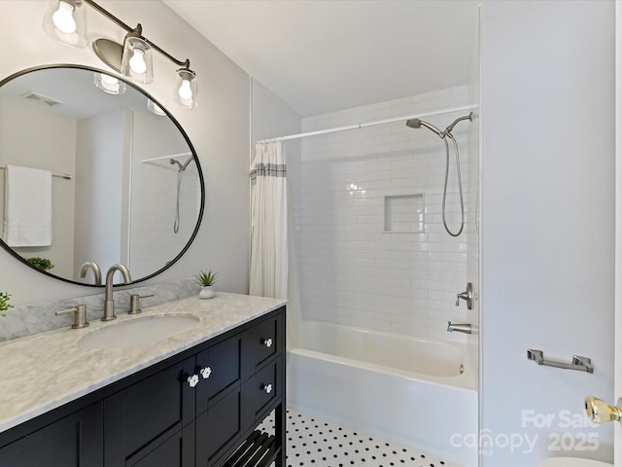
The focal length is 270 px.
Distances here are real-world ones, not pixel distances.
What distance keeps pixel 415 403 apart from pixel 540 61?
1.87 metres

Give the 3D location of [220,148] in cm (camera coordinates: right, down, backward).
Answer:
(-62, -58, -185)

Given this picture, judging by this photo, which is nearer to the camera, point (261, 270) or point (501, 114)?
point (501, 114)

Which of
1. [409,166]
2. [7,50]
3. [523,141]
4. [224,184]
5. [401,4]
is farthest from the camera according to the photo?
[409,166]

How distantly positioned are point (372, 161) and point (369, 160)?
3 centimetres

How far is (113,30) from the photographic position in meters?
1.25

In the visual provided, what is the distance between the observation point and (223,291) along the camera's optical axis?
6.09 feet

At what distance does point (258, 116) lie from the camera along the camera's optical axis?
221cm

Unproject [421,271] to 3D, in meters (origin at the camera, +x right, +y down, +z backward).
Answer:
(0.97, 0.34, -2.39)

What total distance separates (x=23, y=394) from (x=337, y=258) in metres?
2.33

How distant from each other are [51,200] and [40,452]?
2.89 feet

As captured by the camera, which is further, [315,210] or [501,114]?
[315,210]

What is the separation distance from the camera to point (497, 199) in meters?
1.27

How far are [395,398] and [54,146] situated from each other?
215cm

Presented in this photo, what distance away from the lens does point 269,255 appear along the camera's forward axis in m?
2.04

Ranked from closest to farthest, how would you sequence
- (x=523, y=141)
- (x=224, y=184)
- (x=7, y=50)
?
(x=7, y=50) < (x=523, y=141) < (x=224, y=184)

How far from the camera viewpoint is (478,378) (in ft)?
4.47

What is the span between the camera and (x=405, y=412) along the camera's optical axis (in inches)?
65.4

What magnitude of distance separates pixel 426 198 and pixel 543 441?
5.59 ft

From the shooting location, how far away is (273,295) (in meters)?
2.01

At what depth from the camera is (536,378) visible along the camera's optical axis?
120cm

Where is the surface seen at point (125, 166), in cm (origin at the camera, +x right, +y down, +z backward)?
(-89, -32, -130)
